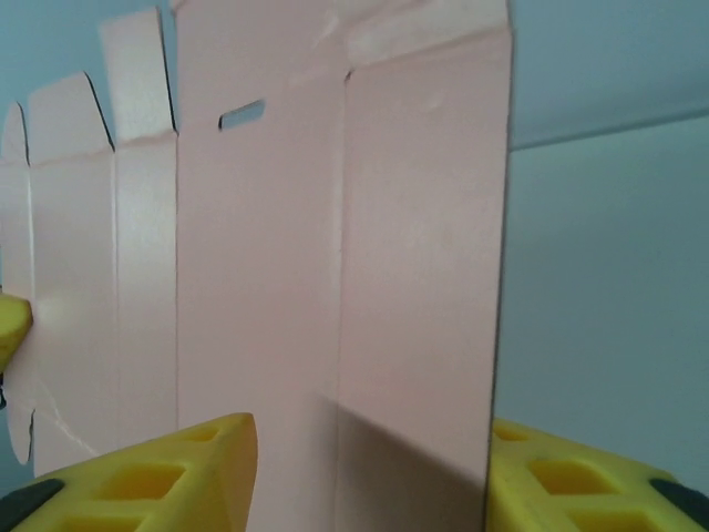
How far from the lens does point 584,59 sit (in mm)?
300

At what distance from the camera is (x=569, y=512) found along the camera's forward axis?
57mm

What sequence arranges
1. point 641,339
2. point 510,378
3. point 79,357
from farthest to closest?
1. point 510,378
2. point 641,339
3. point 79,357

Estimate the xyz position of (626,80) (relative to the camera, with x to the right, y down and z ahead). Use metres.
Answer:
(0.175, -0.120, 0.277)

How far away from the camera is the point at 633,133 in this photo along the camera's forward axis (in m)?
0.281

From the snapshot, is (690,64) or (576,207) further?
(576,207)

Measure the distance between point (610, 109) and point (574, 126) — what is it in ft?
0.092

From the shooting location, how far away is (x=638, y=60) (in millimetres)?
273

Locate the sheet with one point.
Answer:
(332,244)

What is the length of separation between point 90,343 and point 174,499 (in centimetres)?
18.5

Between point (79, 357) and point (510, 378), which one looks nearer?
point (79, 357)

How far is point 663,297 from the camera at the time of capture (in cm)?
29.4

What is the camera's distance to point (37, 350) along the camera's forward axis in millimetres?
256

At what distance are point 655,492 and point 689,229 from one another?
0.935 feet

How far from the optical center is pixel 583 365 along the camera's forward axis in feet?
1.019

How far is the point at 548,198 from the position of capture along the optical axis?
33.8cm

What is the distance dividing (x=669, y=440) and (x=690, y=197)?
0.150 m

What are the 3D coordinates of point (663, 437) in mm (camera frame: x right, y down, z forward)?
(178, 100, 249)
